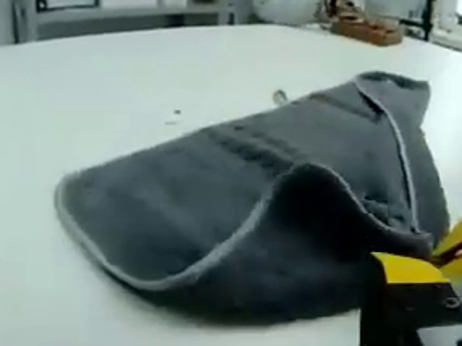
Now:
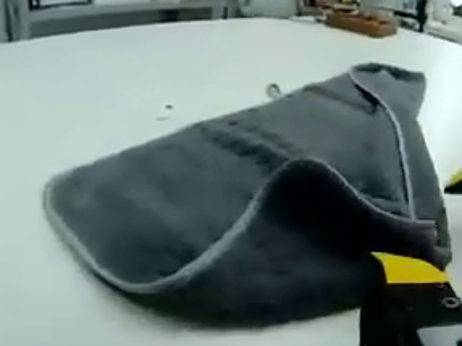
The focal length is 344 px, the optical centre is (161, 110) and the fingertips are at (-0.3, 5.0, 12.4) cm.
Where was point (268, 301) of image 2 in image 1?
[274, 300]
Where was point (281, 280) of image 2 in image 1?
[284, 280]
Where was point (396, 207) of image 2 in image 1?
[398, 213]
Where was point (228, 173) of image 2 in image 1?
[235, 177]
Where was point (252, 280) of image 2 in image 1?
[259, 278]
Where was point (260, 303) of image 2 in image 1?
[266, 301]
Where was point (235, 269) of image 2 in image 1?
[244, 266]
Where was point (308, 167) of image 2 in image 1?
[313, 172]
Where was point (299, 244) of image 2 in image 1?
[302, 246]
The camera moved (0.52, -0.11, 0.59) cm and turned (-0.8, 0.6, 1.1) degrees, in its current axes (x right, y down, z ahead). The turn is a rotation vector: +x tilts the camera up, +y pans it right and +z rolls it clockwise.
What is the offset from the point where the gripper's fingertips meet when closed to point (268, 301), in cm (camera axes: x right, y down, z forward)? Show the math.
Same point in image 1: (274, 300)
Lens distortion: too large to triangulate
Depth by eye ~ 16.1 cm
Right of the camera ~ 5.9 cm
Down from the camera ~ 10.5 cm
From the fingertips = (right, down, depth) - fingertips = (5.9, 10.5, 16.1) - (-0.3, 5.0, 12.4) = (6.2, 5.5, 3.7) cm
Is that point where the fingertips would close? no
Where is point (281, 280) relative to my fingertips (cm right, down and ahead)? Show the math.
Same point in image 1: (284, 280)
Lens distortion: too large to triangulate
Depth by eye ~ 17.1 cm
Right of the camera ~ 6.9 cm
Down from the camera ~ 9.8 cm
From the fingertips = (right, down, depth) - fingertips = (6.9, 9.8, 17.1) - (-0.3, 5.0, 12.4) = (7.2, 4.8, 4.7) cm
Is that point where the fingertips would close? no
